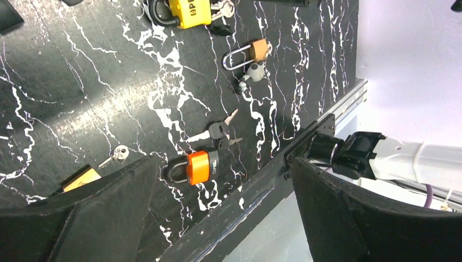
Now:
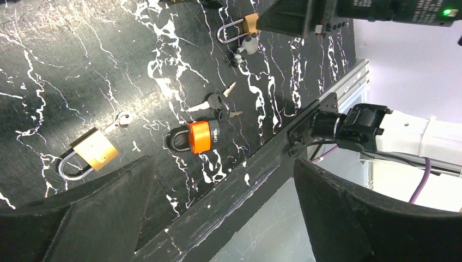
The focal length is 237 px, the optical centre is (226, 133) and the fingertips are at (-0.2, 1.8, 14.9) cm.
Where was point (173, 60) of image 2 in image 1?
[175, 90]
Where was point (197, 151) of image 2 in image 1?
[194, 182]
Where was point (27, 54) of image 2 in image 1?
[15, 91]
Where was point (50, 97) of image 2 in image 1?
[40, 136]
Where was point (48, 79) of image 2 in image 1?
[38, 116]
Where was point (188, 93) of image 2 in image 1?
[189, 122]
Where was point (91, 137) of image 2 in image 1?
[83, 175]
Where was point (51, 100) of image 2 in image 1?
[41, 138]
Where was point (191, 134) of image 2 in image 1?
[190, 165]
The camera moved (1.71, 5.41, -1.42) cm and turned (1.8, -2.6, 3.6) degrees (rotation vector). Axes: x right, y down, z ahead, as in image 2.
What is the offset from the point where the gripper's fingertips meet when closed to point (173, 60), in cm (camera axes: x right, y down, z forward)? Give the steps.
In image 1: (175, 90)
Lens distortion: small
With the camera's turn undone = (175, 90) rotated by (-1.8, 2.6, -3.6) degrees = (184, 101)
Shift in y = 101 − 60 = 41 px
Pixels from centre = 101 − 133 = -32 px
Depth = (focal length × move down − pixels from centre × move ahead) / shift = (237 × 5.41 − (-32) × (-1.42)) / 41 = (1282.17 − 45.44) / 41 = 1236.73 / 41 = 30.2 cm
Right of the camera = (x − centre x) × depth / focal length = (173 − 226) × 30.2 / 237 = -6.8 cm
Down from the camera = (y − centre y) × depth / focal length = (60 − 133) × 30.2 / 237 = -9.3 cm
Offset = (right, down, depth) − fingertips = (-6.8, -9.3, 30.2) − (-0.2, 1.8, 14.9) = (-6.6, -11.1, 15.3) cm
Is that point where the fingertips would close? no
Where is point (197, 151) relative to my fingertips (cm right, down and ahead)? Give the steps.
In image 1: (194, 182)
Lens distortion: small
With the camera's turn undone = (194, 182) rotated by (-1.8, 2.6, -3.6) degrees = (208, 191)
Shift in y = 191 − 151 = 40 px
Pixels from centre = 191 − 133 = 58 px
Depth = (focal length × move down − pixels from centre × move ahead) / shift = (237 × 5.41 − 58 × (-1.42)) / 40 = (1282.17 − (-82.36)) / 40 = 1364.53 / 40 = 34.1 cm
Right of the camera = (x − centre x) × depth / focal length = (197 − 226) × 34.1 / 237 = -4.2 cm
Down from the camera = (y − centre y) × depth / focal length = (151 − 133) × 34.1 / 237 = 2.6 cm
Offset = (right, down, depth) − fingertips = (-4.2, 2.6, 34.1) − (-0.2, 1.8, 14.9) = (-4.0, 0.8, 19.2) cm
Is that point where the fingertips would close? no
